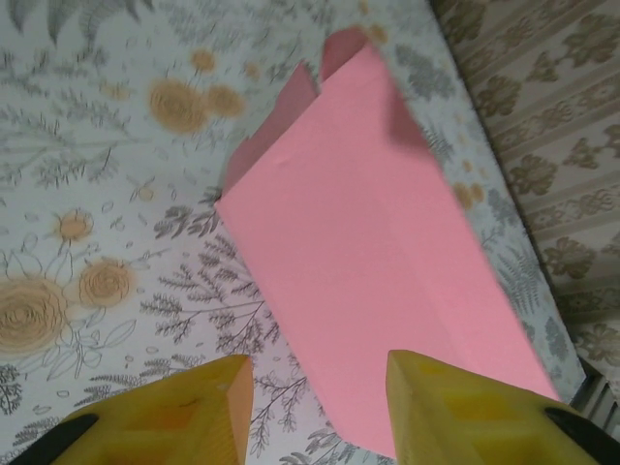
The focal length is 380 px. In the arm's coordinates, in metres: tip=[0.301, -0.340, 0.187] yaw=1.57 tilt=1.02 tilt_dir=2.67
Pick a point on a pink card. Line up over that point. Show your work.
Pink card: at (347, 225)
Where the gripper would land: (148, 386)
Error right in the picture ≈ 0.044 m
Error up in the picture ≈ 0.065 m
Picture right, in the arm's axes = (cos(yaw), sin(yaw)) = (cos(1.57), sin(1.57)) = (0.001, 1.000)
Picture up, in the arm's axes = (-sin(yaw), cos(yaw)) = (-1.000, 0.001)
Move = error right × picture right + error up × picture up = 0.044 × (0.001, 1.000) + 0.065 × (-1.000, 0.001) = (-0.065, 0.044) m
New position = tip + move = (0.301, -0.340) + (-0.065, 0.044) = (0.236, -0.296) m
Length of the move = √((-0.065)² + 0.044²) = 0.078 m
Lined up before moving (within 0.02 m)? 0.078 ≥ 0.02, so no
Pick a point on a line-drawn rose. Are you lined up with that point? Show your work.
Line-drawn rose: at (33, 304)
Where the gripper would land: (148, 386)
Error right in the picture ≈ -0.066 m
Error up in the picture ≈ 0.040 m
Picture right, in the arm's axes = (cos(yaw), sin(yaw)) = (cos(1.57), sin(1.57)) = (0.001, 1.000)
Picture up, in the arm's axes = (-sin(yaw), cos(yaw)) = (-1.000, 0.001)
Move = error right × picture right + error up × picture up = -0.066 × (0.001, 1.000) + 0.040 × (-1.000, 0.001) = (-0.040, -0.066) m
New position = tip + move = (0.301, -0.340) + (-0.040, -0.066) = (0.261, -0.406) m
Length of the move = √((-0.040)² + (-0.066)²) = 0.077 m
Lined up (within 0.02 m)? 0.077 ≥ 0.02, so no
